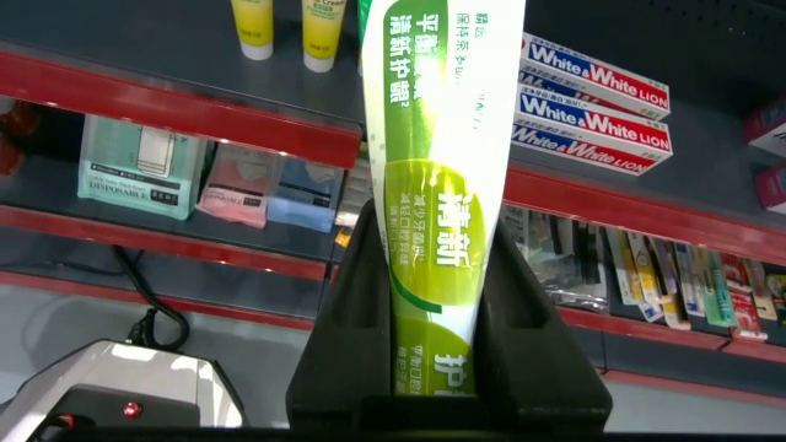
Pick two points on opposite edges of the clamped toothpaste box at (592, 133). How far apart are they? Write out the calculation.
True size ≈ 5.2 cm
Opposite edges: (585, 161), (599, 106)
Size in the image = √((599 - 585)² + (161 - 106)²) = 57 px
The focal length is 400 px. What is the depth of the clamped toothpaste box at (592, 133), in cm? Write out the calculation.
Depth = focal length × true size / size in the image = 400 × 5.2 / 57 = 36.5 cm
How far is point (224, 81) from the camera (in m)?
0.34
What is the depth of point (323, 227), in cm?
75.6
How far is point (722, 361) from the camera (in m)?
1.26
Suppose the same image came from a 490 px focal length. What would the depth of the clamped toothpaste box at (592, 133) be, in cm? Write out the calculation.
Depth = focal length × true size / size in the image = 490 × 5.2 / 57 = 44.7 cm
